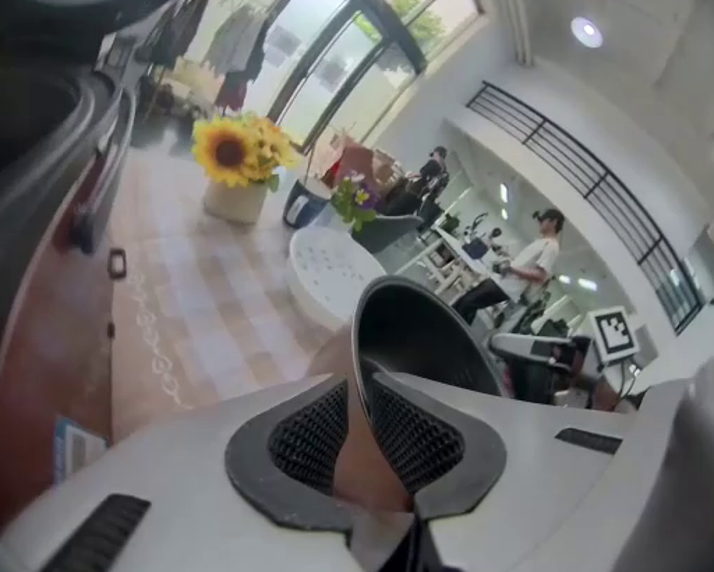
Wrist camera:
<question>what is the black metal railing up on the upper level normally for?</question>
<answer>it keeps people from falling off the edge.</answer>
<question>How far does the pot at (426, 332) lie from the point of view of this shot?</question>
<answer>About 19.0cm.</answer>
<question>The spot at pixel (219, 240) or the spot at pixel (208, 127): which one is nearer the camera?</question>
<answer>The spot at pixel (208, 127).</answer>
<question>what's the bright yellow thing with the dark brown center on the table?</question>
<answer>a sunflower</answer>
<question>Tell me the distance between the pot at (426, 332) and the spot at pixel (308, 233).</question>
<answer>About 28.3cm.</answer>
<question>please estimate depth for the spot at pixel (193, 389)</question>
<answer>About 15.7cm.</answer>
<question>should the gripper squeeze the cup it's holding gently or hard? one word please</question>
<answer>gently</answer>
